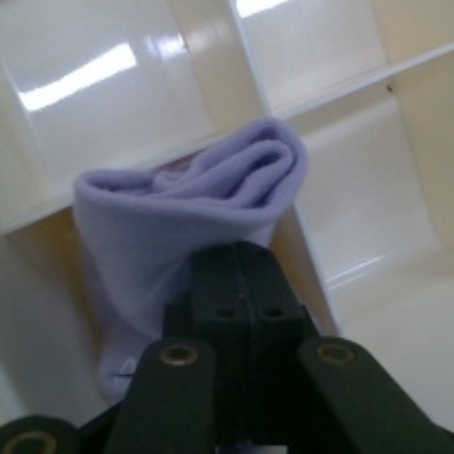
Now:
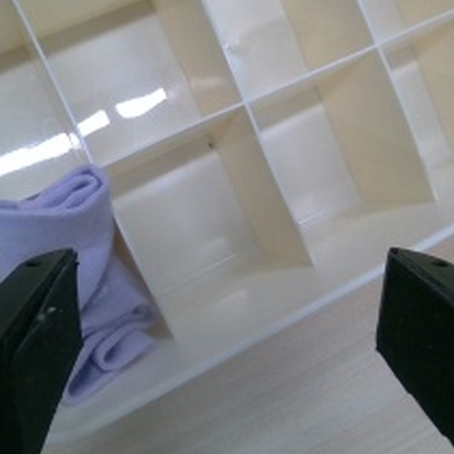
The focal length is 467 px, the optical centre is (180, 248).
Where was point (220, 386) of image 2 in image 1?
hidden
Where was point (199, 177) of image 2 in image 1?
[368, 136]
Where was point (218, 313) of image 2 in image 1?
[413, 351]
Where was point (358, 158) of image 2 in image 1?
out of view
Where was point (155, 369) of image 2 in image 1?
out of view
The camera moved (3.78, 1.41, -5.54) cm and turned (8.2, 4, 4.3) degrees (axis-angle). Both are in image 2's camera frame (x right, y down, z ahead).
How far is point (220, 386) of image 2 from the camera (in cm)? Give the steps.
In image 1: hidden, so can't triangulate
Depth ≈ 21.5 cm
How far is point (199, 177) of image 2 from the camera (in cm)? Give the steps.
In image 1: (368, 136)
Lens distortion: small
Without the rotation = (368, 136) rotated by (-8.2, -4, -4.3) degrees = (321, 195)
Parallax in x = 321 − 199 = 122 px
Pixels from centre = 321 − 180 = 141 px
Depth = (focal length × move right − pixels from centre × move ahead) ÷ parallax = (467 × 3.78 − 141 × (-5.54)) ÷ 122 = (1765.26 − (-781.14)) ÷ 122 = 2546.4 ÷ 122 = 20.9 cm
